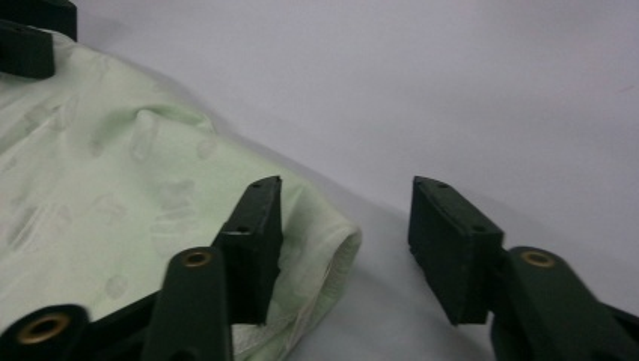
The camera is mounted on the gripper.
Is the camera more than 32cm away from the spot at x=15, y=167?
no
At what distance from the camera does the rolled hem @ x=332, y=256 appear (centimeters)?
It's roughly 8.2cm from the lens.
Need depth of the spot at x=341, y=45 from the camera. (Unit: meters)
Maybe 0.166m.
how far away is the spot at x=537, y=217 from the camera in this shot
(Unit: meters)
0.107m.
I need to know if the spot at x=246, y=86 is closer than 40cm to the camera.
yes
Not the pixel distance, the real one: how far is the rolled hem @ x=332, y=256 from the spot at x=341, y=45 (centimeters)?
The distance is about 12.2cm.
